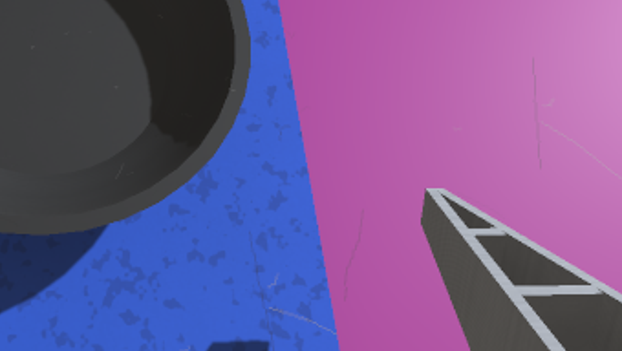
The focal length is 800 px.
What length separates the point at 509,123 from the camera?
7.17 inches

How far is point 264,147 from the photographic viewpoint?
0.161 meters

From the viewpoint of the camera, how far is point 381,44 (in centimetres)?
18.1

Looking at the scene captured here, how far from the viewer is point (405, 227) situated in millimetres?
166

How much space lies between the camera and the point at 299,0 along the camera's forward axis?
0.180m

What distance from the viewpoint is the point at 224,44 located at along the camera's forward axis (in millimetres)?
153

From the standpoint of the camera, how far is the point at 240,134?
0.161m

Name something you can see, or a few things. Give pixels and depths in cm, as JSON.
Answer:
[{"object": "bowl", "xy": [39, 53], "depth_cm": 15.1}]

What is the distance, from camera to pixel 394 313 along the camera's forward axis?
0.159 m
